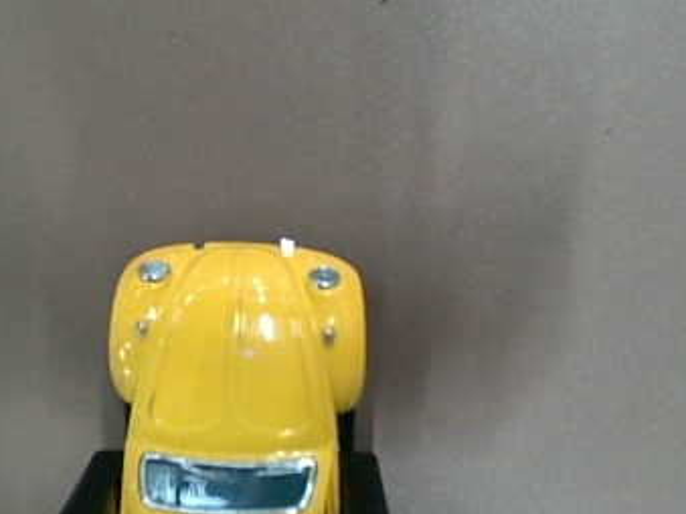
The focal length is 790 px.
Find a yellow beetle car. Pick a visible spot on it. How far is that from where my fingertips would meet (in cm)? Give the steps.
Where the fingertips would meet: pixel (238, 496), depth ≈ 16.4 cm
Yellow beetle car: pixel (237, 338), depth ≈ 13.4 cm
Ahead = object depth − fingertip depth = 13.4 − 16.4 = -3.0 cm
Right of the fingertips ≈ 0.2 cm
Down from the fingertips ≈ -3.8 cm
Distance = √(ahead² + right² + down²) = √((-3.0)² + 0.2² + (-3.8)²) = 4.8 cm
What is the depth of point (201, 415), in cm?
13.1
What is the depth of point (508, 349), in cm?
14.7
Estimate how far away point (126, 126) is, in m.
0.151
